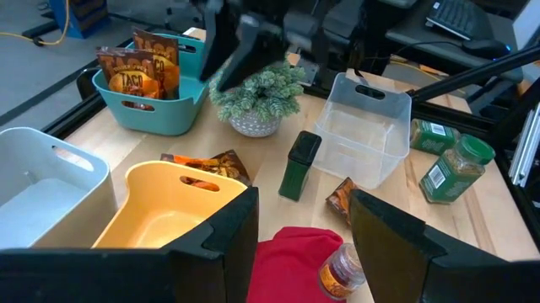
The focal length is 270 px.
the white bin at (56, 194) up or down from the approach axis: Down
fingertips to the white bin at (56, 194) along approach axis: 199 mm
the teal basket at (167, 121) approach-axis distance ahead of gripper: 305 mm
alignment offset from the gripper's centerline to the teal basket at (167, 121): Left 169 mm and down 38 mm
